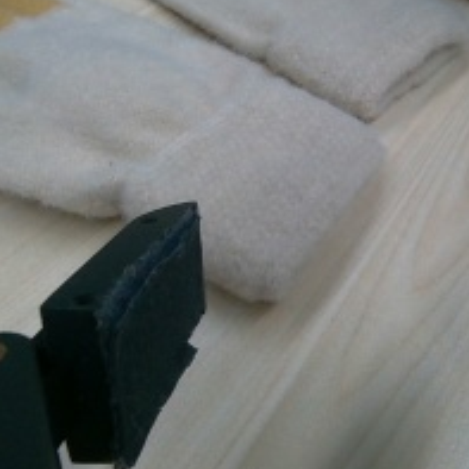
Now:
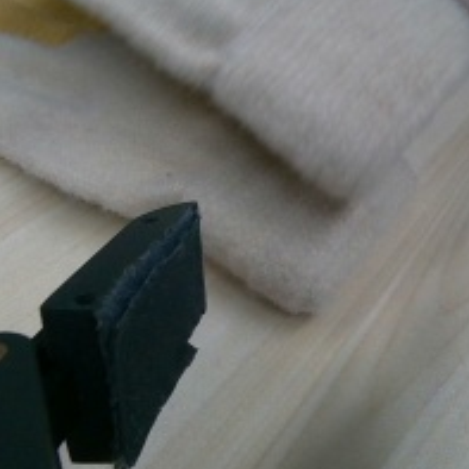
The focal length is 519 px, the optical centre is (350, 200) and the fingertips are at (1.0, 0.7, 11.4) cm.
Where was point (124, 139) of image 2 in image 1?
[65, 128]
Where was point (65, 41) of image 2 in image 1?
[1, 28]
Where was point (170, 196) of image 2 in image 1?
[110, 186]
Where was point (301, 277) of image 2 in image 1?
[253, 264]
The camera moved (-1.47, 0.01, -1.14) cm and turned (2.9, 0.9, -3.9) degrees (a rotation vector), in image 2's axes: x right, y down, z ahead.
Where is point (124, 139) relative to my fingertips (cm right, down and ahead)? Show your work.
In image 1: (65, 128)
Lens distortion: small
With the camera's turn undone = (65, 128) rotated by (-2.9, -0.9, 3.9) degrees = (61, 135)
Disparity in x = 61 - 124 = -63 px
Pixels from centre = 61 - 350 = -289 px
Depth = (focal length × move right - pixels from centre × move ahead) / disparity = (519 × (-1.47) - (-289) × (-1.14)) / (-63) = (-762.93 - 329.46) / (-63) = -1092.39 / (-63) = 17.3 cm
Right of the camera = (x - centre x) × depth / focal length = (124 - 350) × 17.3 / 519 = -7.5 cm
Down from the camera = (y - centre y) × depth / focal length = (139 - 200) × 17.3 / 519 = -2.0 cm
Offset = (right, down, depth) - fingertips = (-7.5, -2.0, 17.3) - (1.0, 0.7, 11.4) = (-8.5, -2.7, 5.9) cm
Between the fingers? no
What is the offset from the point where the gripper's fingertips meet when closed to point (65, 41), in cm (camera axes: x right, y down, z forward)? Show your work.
In image 1: (1, 28)
Lens distortion: small
With the camera's turn undone = (1, 28) rotated by (-2.9, -0.9, 3.9) degrees = (7, 32)
Disparity in x = 7 - 65 = -58 px
Pixels from centre = 7 - 350 = -343 px
Depth = (focal length × move right - pixels from centre × move ahead) / disparity = (519 × (-1.47) - (-343) × (-1.14)) / (-58) = (-762.93 - 391.02) / (-58) = -1153.95 / (-58) = 19.9 cm
Right of the camera = (x - centre x) × depth / focal length = (65 - 350) × 19.9 / 519 = -10.9 cm
Down from the camera = (y - centre y) × depth / focal length = (41 - 200) × 19.9 / 519 = -6.1 cm
Offset = (right, down, depth) - fingertips = (-10.9, -6.1, 19.9) - (1.0, 0.7, 11.4) = (-11.9, -6.8, 8.5) cm
Between the fingers? no
